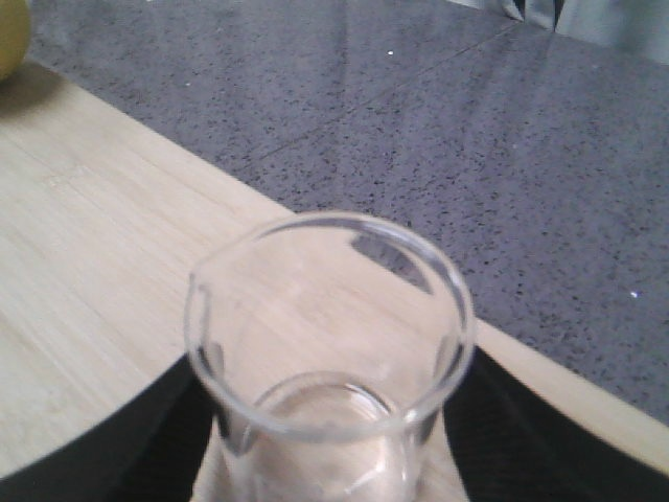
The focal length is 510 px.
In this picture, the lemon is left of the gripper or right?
Left
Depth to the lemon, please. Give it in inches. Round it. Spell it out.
Ten inches
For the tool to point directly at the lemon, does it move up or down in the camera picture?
Up
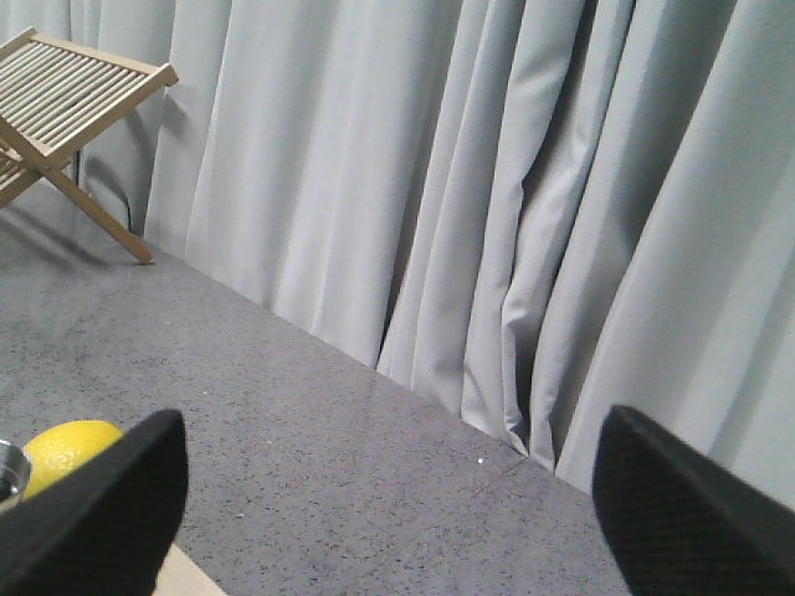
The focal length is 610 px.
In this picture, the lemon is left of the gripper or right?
Left
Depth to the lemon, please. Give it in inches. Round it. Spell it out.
Thirteen inches
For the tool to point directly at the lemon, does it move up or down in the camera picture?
Down
